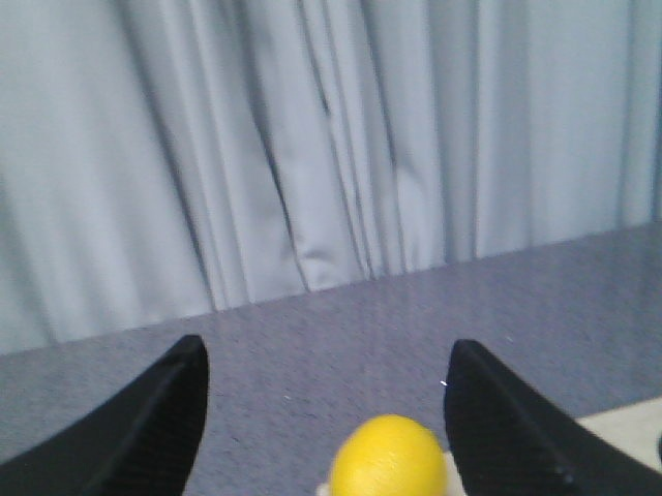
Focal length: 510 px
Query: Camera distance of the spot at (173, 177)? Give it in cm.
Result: approx. 60.6 cm
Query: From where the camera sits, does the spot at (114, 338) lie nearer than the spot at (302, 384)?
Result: no
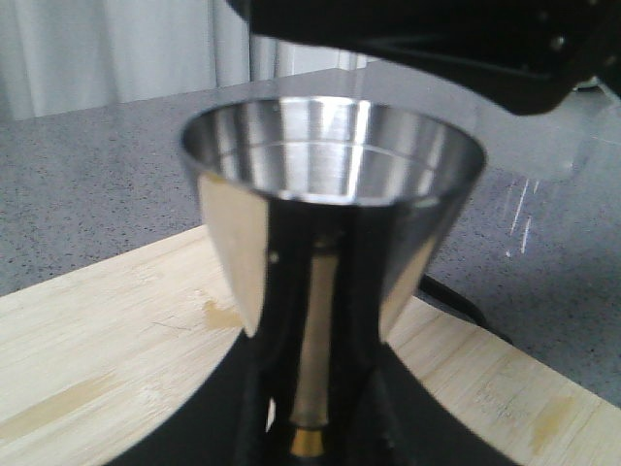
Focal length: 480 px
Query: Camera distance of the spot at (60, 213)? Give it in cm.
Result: approx. 36.2 cm
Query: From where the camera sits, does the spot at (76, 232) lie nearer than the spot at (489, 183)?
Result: yes
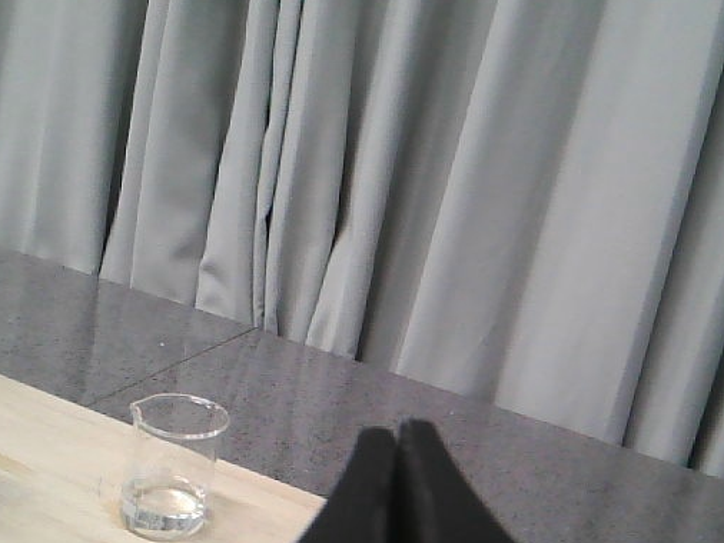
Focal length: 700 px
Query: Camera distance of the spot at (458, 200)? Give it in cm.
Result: approx. 71.6 cm
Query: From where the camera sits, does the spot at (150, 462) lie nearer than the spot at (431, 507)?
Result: no
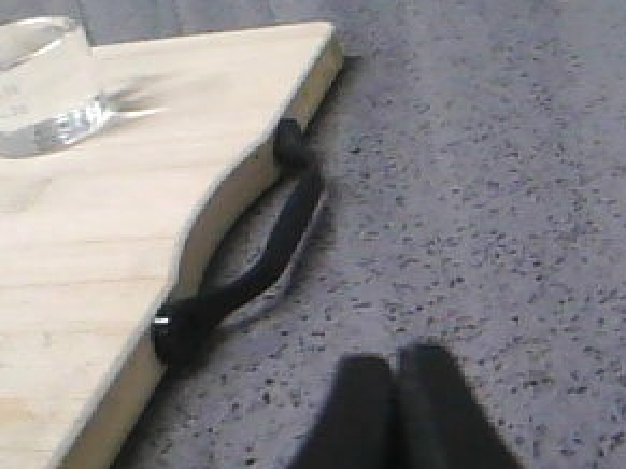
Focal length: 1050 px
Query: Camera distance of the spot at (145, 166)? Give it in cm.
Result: approx. 33.5 cm
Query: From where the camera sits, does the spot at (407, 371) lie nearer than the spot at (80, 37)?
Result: yes
